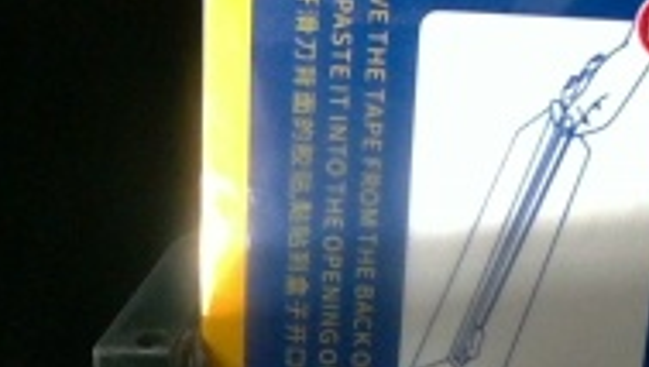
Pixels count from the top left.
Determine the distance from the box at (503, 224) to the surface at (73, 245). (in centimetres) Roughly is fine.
103

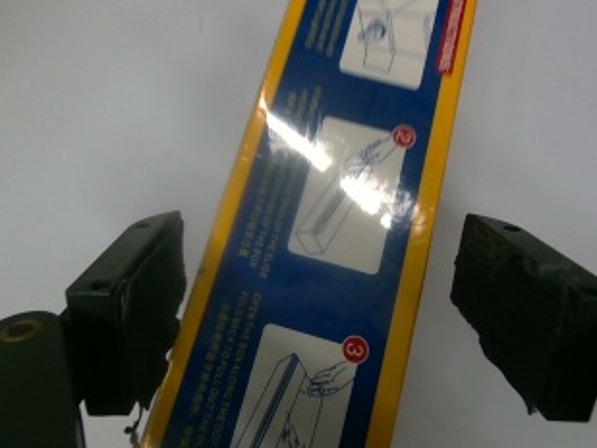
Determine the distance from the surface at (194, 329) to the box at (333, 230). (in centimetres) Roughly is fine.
4

